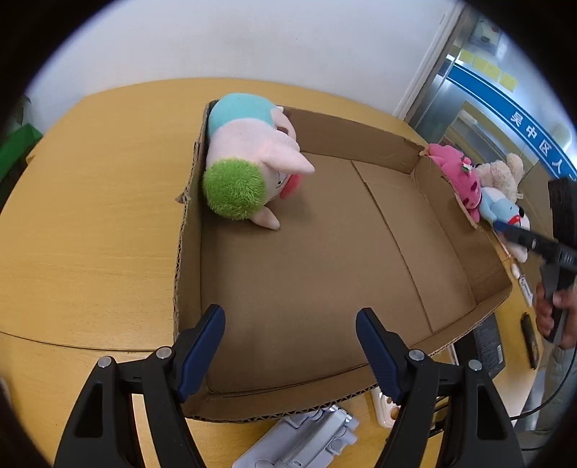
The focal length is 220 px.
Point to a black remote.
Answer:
(530, 340)

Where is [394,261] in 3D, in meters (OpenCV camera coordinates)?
(0.142, 0.017, 0.276)

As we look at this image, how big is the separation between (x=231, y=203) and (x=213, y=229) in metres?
0.057

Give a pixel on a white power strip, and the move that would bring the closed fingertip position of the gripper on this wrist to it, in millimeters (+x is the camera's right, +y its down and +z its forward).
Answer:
(388, 406), offset (98, 122, 32)

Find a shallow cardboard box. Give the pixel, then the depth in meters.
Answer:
[379,259], 0.270 meters

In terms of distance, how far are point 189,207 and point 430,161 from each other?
474 millimetres

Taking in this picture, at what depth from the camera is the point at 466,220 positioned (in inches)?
12.34

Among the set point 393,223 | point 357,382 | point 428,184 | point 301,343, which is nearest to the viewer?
point 357,382

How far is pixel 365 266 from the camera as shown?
0.257m

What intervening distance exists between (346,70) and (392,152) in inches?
21.22

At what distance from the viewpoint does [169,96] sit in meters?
0.411

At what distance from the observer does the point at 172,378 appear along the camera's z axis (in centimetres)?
6.2

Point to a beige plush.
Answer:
(501,172)

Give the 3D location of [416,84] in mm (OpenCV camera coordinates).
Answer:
(581, -757, 676)

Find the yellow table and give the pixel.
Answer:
(90, 215)

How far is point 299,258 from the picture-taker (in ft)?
0.775

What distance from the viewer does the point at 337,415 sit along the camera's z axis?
5.63 inches

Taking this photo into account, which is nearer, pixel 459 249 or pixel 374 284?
pixel 374 284

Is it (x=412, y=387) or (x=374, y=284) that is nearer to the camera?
(x=412, y=387)

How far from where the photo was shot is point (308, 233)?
0.850ft

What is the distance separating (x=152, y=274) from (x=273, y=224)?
0.453 ft

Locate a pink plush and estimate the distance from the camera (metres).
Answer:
[460,172], 0.400 metres

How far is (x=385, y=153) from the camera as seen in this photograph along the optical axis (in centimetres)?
38.4
